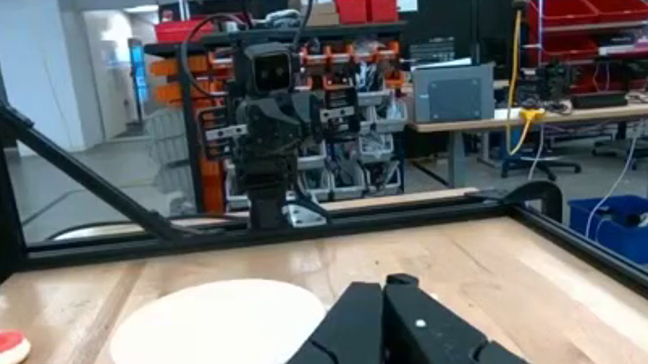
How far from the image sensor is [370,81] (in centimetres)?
225.6

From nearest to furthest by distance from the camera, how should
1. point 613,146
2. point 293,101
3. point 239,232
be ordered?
1. point 293,101
2. point 239,232
3. point 613,146

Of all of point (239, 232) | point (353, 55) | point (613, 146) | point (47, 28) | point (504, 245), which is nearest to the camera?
point (504, 245)

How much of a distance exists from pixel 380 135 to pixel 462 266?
1.668 meters

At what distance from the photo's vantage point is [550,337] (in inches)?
17.61

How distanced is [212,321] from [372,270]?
202mm

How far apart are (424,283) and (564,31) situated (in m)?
3.887

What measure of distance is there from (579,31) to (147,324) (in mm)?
4159

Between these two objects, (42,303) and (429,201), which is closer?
(42,303)

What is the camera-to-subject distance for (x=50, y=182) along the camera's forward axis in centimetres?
375.1

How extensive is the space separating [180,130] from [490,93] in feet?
4.618

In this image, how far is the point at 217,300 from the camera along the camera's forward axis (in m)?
0.539

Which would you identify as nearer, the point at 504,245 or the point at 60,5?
the point at 504,245

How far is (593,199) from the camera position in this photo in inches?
113.78

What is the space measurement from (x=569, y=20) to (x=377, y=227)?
3.775 m

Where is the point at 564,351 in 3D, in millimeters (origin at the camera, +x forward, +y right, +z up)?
(427, 201, -142)

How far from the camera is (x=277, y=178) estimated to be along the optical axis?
2.425 ft

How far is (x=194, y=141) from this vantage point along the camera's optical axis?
95.36 inches

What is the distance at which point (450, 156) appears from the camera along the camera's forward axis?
2594 mm

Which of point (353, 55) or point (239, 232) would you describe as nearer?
point (239, 232)

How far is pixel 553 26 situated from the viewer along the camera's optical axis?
3847mm

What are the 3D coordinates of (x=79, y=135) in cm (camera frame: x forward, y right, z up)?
(475.0, -220.5, 42.0)

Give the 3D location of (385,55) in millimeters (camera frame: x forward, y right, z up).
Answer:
(2248, 262, 534)
